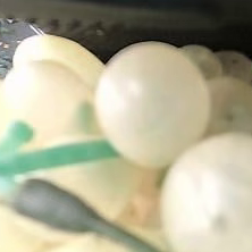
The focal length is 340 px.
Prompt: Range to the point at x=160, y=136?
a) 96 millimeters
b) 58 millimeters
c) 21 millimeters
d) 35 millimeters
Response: b) 58 millimeters

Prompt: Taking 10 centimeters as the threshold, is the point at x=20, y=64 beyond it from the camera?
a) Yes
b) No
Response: b) No

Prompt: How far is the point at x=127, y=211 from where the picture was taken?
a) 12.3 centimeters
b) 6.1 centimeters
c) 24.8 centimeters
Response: b) 6.1 centimeters

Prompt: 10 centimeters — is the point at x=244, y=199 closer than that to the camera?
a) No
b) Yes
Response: b) Yes

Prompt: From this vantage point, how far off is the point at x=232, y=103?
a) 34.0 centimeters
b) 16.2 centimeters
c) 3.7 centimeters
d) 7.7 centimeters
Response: d) 7.7 centimeters

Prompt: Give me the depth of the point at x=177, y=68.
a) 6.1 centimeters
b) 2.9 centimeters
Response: a) 6.1 centimeters

